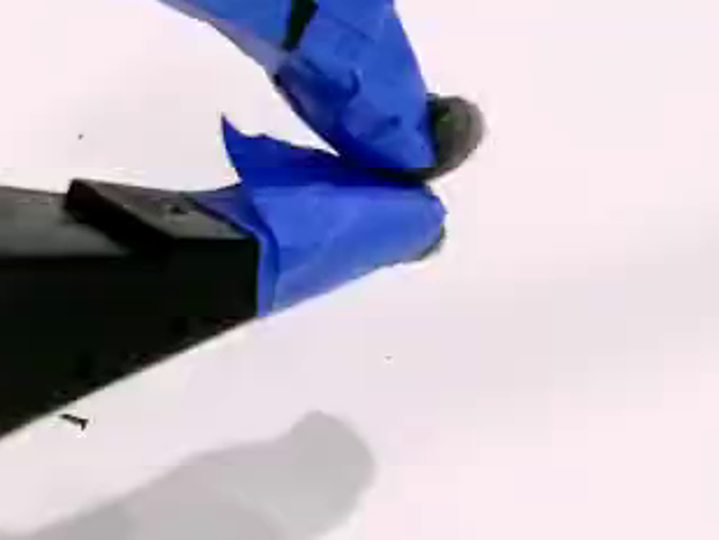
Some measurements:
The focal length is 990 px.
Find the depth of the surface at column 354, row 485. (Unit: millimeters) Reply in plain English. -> Along the camera's viewing axis, the surface at column 354, row 485 is 169 mm out.
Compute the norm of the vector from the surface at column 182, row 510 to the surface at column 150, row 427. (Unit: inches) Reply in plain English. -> The Euclidean distance from the surface at column 182, row 510 to the surface at column 150, row 427 measures 0.8 in.
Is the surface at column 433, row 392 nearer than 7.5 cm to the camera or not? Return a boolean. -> false
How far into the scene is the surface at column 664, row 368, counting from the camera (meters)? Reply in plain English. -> Seen from the camera, the surface at column 664, row 368 lies at a depth of 0.177 m.
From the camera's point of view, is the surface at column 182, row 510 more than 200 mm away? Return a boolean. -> false
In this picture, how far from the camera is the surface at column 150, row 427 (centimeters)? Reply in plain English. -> Relative to the camera, the surface at column 150, row 427 sits at a depth of 18.2 cm.
